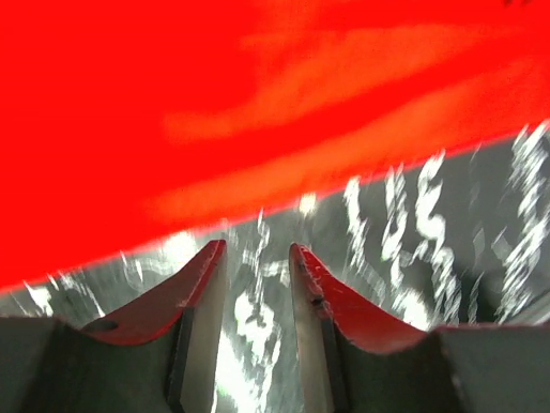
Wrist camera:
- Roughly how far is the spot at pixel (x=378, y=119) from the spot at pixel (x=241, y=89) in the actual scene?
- roughly 103 mm
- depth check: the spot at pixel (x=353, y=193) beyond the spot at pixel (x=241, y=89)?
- yes
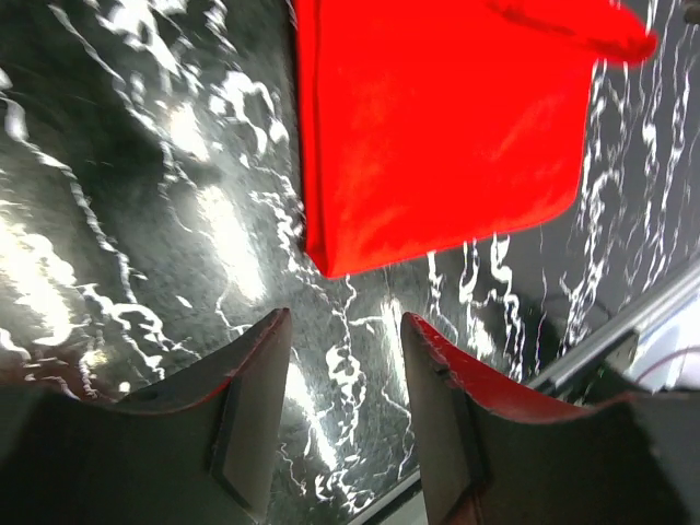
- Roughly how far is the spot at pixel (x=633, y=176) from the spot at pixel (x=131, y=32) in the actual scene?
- roughly 473 mm
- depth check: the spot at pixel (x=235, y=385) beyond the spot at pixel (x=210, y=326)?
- no
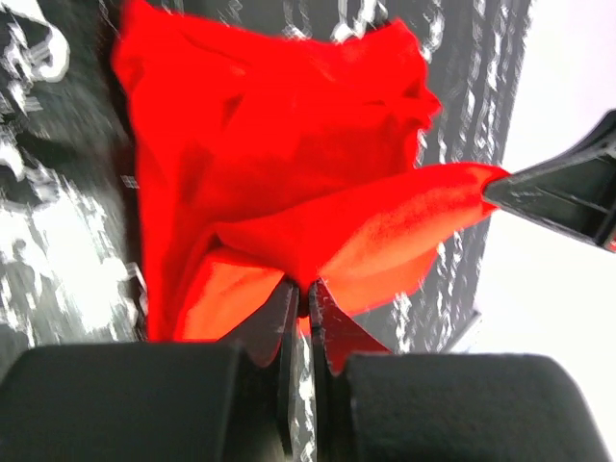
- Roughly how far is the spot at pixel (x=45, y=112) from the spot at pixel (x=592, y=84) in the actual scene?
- roughly 650 mm
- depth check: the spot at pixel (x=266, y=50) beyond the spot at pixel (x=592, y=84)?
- no
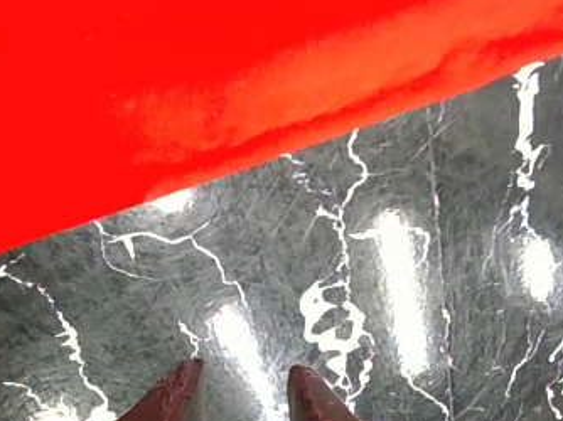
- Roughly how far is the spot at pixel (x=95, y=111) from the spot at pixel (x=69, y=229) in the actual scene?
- roughly 37 mm
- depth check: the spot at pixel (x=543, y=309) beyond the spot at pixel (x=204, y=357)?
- yes
